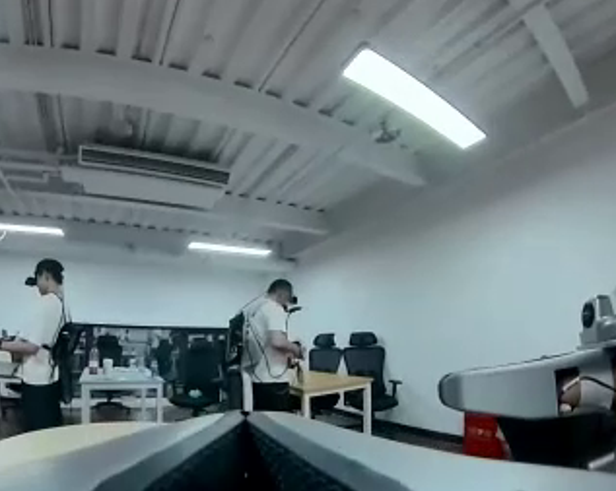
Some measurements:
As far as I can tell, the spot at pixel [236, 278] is 5.52 m from the camera.
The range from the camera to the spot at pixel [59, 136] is 2.14 m.
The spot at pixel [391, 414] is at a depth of 3.35 m.
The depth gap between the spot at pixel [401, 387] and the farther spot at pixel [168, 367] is 1.20 m.
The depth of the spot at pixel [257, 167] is 3.30 m.
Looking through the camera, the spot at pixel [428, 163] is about 3.31 m away.
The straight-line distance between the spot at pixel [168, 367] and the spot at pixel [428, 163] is 5.11 m.
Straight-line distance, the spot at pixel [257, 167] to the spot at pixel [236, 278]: 2.82 m.
